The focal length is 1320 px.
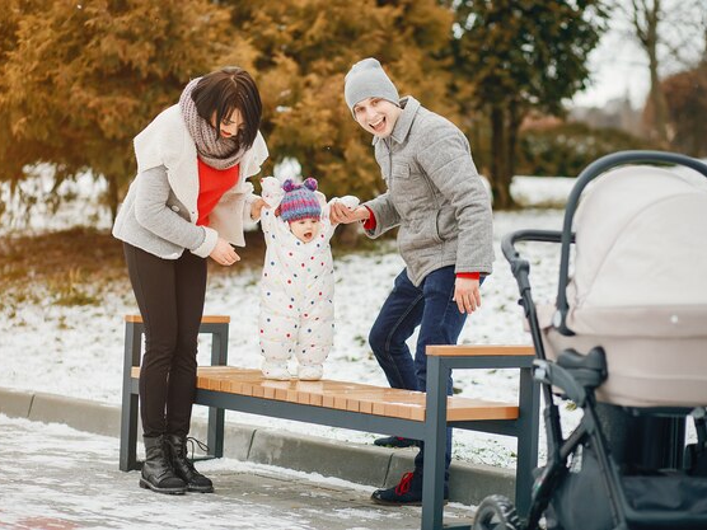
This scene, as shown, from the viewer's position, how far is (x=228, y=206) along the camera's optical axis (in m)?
6.69

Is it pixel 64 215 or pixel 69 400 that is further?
pixel 64 215

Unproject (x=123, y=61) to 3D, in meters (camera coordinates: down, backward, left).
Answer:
(-2.20, -14.22, 2.48)

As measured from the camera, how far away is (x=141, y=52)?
13.9 meters

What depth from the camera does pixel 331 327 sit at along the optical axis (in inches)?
256

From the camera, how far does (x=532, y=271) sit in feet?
44.4

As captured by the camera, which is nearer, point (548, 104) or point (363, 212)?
point (363, 212)

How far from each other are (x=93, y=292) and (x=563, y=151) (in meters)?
18.6

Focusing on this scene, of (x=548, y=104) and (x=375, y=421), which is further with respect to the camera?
(x=548, y=104)

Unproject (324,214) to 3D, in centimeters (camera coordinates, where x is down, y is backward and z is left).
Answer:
(-25, -647, 14)

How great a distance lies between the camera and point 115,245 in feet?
56.4

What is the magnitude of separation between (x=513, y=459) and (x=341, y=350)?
402cm

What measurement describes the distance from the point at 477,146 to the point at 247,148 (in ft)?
64.9

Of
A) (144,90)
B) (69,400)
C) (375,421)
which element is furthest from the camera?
(144,90)

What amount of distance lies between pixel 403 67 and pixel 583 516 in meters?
11.8

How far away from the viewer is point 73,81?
46.8ft

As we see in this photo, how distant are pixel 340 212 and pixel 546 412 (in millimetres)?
2250

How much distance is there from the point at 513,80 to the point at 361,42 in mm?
5520

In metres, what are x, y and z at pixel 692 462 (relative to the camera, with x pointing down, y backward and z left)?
(0.68, -4.57, -1.17)

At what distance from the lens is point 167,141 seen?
20.3ft

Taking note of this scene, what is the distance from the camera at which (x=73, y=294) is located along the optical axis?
13.7m

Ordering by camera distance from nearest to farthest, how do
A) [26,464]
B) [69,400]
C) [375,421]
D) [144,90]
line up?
[375,421] → [26,464] → [69,400] → [144,90]

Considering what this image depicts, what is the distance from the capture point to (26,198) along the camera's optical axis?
16.5 metres
